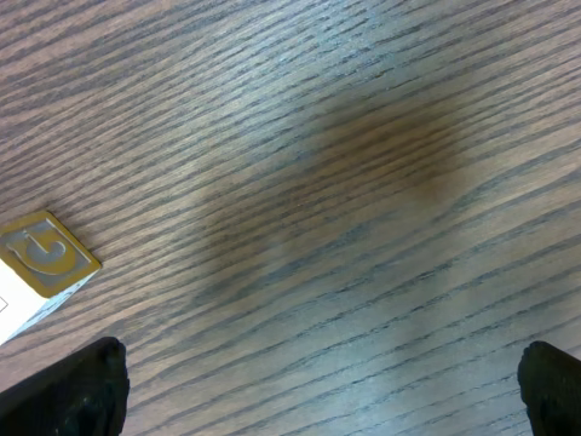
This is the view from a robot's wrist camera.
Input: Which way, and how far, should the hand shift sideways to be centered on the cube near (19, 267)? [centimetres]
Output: left: 9.9 cm
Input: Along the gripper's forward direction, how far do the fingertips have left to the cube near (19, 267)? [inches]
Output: 1.3 in
